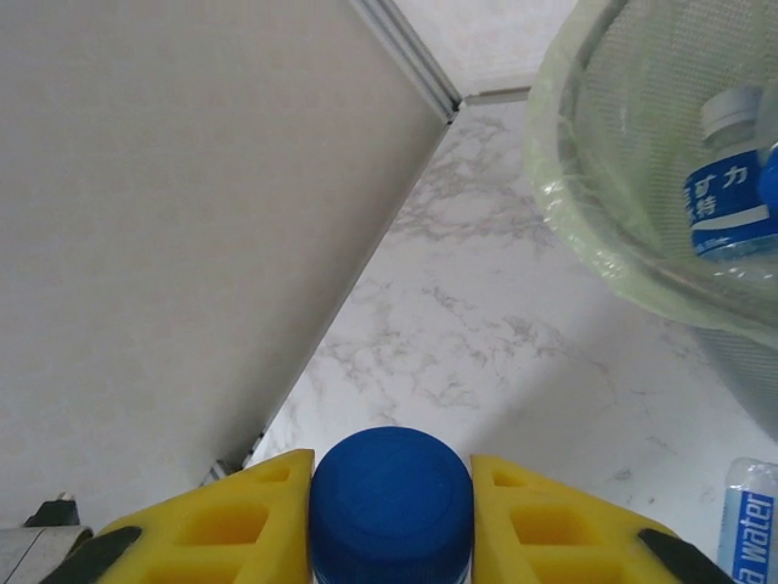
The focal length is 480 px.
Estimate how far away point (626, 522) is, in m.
0.07
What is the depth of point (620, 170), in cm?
24.2
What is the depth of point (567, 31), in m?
0.24
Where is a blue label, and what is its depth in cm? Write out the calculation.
Pixel: (727, 213)
Edges: (715, 162), (738, 242)
Apparent size = √((738 − 715)² + (242 − 162)²) = 83 px
True size ≈ 4.5 cm
Distance = focal length × true size ÷ apparent size = 480 × 4.5 ÷ 83 = 26.0 cm
